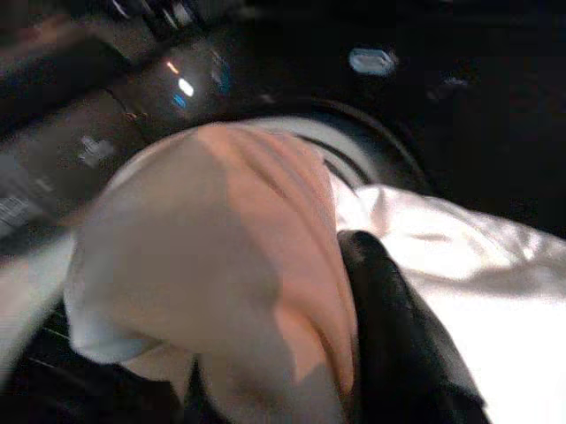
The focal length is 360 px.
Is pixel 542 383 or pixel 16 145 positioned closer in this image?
pixel 542 383

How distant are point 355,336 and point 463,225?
0.083 m

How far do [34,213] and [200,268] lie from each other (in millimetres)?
331

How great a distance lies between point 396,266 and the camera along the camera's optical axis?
7.8 centimetres

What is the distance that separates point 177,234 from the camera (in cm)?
6.4

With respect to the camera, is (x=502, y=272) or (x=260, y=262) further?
(x=502, y=272)

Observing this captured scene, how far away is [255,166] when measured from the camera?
0.250 feet

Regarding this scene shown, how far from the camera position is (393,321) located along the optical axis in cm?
6.1

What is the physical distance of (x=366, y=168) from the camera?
1.332 feet

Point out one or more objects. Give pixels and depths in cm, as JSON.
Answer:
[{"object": "white cloth", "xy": [222, 266], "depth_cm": 5.9}]

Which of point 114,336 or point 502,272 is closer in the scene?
point 114,336

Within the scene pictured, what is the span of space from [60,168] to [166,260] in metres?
0.313

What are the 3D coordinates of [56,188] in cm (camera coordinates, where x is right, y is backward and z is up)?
(-20.7, -32.1, 2.2)

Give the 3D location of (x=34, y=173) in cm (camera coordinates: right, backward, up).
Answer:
(-21.4, -30.3, 3.4)

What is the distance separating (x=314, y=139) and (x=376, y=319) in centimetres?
38.9

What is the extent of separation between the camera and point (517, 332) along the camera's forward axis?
0.091 metres

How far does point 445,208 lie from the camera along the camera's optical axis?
0.438 ft

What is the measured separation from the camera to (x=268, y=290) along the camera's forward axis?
58mm
